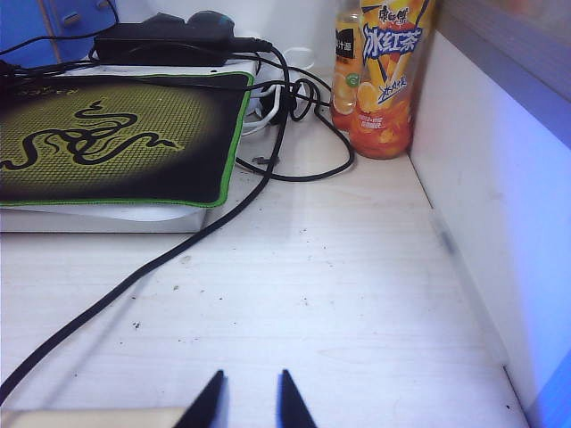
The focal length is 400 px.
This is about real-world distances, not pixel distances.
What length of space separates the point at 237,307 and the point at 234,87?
0.24 m

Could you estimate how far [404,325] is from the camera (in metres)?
0.27

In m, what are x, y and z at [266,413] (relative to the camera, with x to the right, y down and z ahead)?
(-0.013, 0.110, 0.224)

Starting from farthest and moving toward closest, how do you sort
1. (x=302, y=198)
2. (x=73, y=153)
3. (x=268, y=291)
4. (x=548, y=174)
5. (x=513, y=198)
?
(x=302, y=198) → (x=73, y=153) → (x=268, y=291) → (x=513, y=198) → (x=548, y=174)

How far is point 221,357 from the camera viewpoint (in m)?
0.25

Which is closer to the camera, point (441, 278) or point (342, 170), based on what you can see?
point (441, 278)

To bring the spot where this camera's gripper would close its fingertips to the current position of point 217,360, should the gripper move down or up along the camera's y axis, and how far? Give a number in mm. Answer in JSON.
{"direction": "down", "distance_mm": 54}

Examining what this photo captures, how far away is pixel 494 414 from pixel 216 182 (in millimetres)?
221

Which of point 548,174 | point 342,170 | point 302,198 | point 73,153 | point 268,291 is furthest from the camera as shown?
point 342,170

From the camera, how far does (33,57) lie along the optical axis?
47.7 cm

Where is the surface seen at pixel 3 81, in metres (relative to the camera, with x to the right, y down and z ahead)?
(-0.315, -0.144, 0.444)

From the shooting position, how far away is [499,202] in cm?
25.9

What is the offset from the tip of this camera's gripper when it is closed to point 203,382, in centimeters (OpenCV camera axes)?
(-4.2, 6.2, 14.2)

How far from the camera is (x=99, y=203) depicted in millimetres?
273

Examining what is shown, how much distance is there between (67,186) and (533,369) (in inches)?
12.35

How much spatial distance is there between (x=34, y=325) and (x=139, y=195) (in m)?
0.11

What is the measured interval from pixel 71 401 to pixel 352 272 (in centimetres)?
19.7

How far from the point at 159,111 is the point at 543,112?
311 mm

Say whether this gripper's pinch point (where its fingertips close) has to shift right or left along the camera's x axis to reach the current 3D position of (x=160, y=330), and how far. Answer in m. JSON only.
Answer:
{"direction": "left", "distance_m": 0.077}

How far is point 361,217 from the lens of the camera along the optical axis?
361 mm

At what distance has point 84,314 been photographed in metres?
0.28

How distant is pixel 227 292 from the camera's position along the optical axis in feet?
0.96

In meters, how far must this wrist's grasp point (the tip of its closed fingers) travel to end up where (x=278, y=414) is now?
0.15

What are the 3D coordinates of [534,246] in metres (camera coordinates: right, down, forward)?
(0.133, 0.018, 0.222)

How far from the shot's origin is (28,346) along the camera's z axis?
0.846ft

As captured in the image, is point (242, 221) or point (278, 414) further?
point (242, 221)

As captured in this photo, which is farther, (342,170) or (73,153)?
(342,170)
